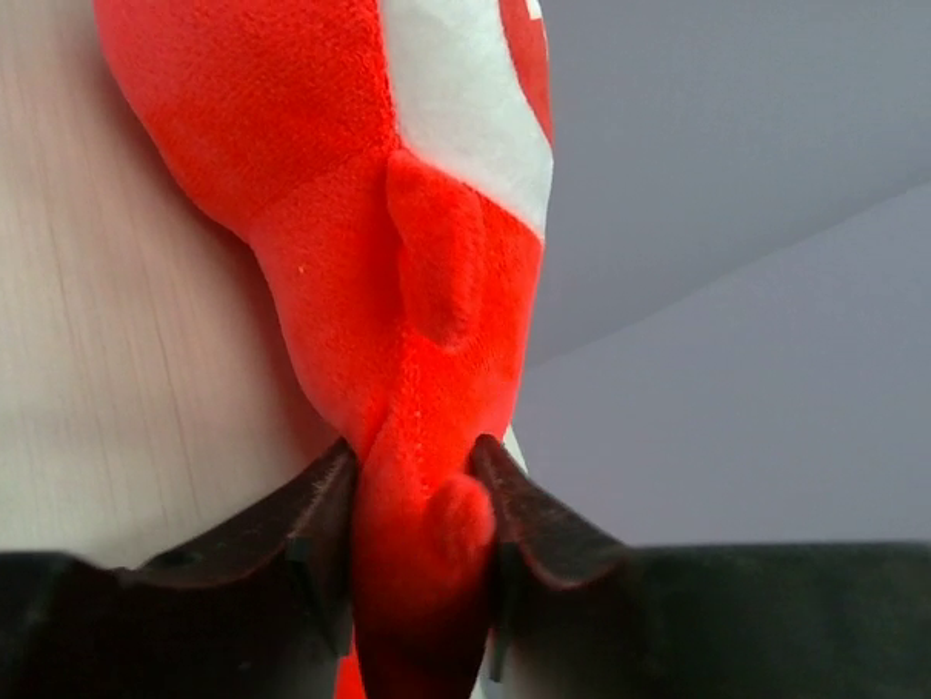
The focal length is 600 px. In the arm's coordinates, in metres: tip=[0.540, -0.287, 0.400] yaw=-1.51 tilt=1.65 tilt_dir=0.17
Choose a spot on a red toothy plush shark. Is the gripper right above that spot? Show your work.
Red toothy plush shark: at (365, 139)
Spot straight below the gripper: (419, 443)
Offset right in the image ≈ -0.058 m
Offset up in the image ≈ 0.028 m
Image right, in the arm's axes = (cos(yaw), sin(yaw)) = (cos(-1.51), sin(-1.51)) = (0.061, -0.998)
Image up, in the arm's axes = (-sin(yaw), cos(yaw)) = (0.998, 0.061)
Move = offset right × image right + offset up × image up = -0.058 × (0.061, -0.998) + 0.028 × (0.998, 0.061) = (0.024, 0.060) m
Target = tip + move = (0.540, -0.287) + (0.024, 0.060) = (0.564, -0.227) m
Length of the move = √(0.024² + 0.060²) = 0.065 m
Lined up (within 0.02 m)? 0.065 ≥ 0.02, so no
